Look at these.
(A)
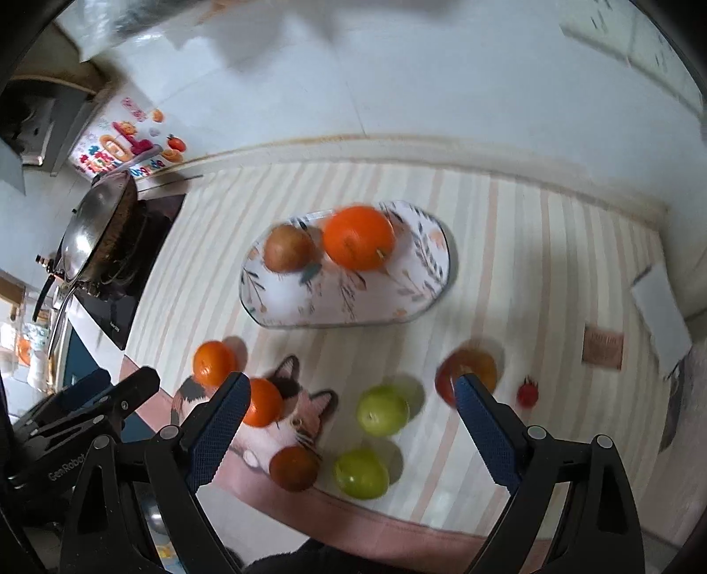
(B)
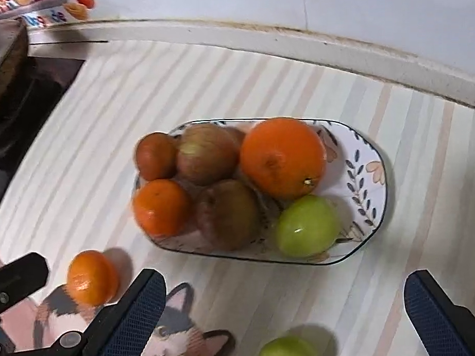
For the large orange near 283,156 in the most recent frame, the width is 8 cm.
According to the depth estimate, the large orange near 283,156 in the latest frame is 27 cm from the camera.
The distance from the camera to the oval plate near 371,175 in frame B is 32 cm.
